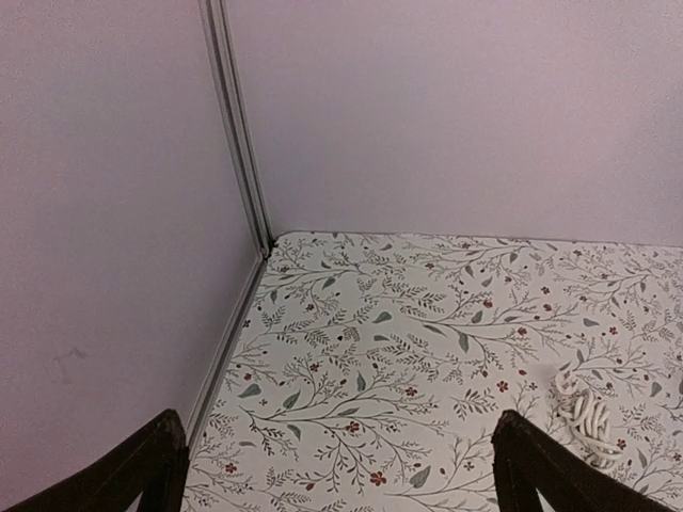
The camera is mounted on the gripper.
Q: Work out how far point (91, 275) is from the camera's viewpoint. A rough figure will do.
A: I'd estimate 0.31 m.
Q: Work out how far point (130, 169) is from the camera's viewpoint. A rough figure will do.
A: I'd estimate 0.36 m.
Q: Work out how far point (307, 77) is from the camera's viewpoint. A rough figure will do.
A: I'd estimate 0.53 m.
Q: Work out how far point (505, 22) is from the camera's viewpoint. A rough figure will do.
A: I'd estimate 0.43 m.
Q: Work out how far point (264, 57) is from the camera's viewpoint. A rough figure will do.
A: I'd estimate 0.52 m.
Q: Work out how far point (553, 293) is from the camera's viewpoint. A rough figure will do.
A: I'd estimate 0.55 m.
